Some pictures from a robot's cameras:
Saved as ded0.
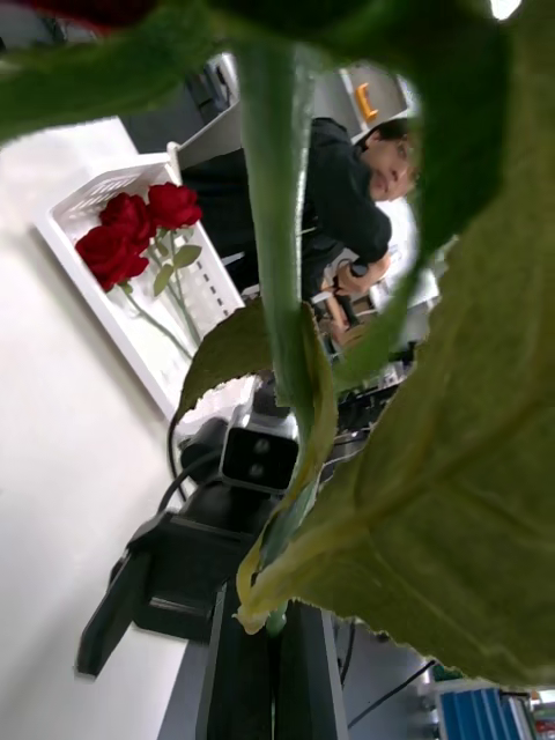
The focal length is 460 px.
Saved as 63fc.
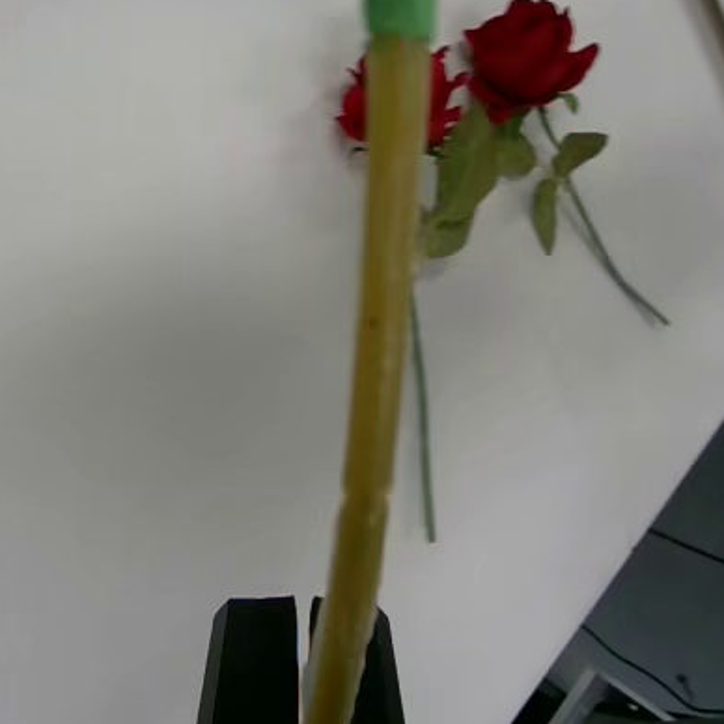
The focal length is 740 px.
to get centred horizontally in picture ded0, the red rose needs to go right.
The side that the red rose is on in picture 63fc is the right.
